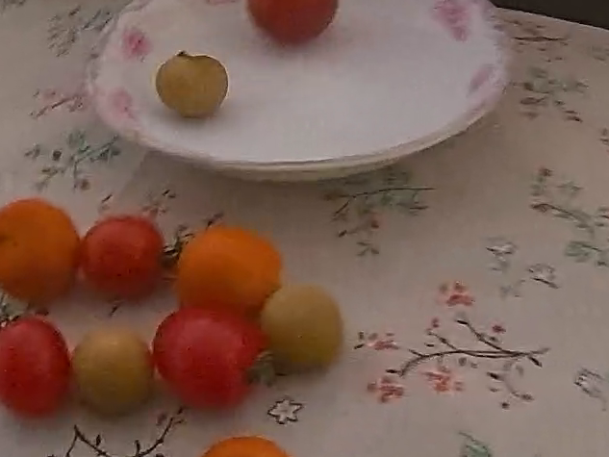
Input: Which vertical direction in the frame gets the floral cloth located at (596, 307) over to the small tan fruit located at (190, 81)?
A. down B. up
Output: B
Input: hey, in this photo is the floral cloth located at (596, 307) on the left or right side of the small tan fruit located at (190, 81)?
A. right B. left
Output: A
Input: Is the small tan fruit located at (190, 81) too wide for fingers limited to a 5cm opening?
A. Yes B. No
Output: B
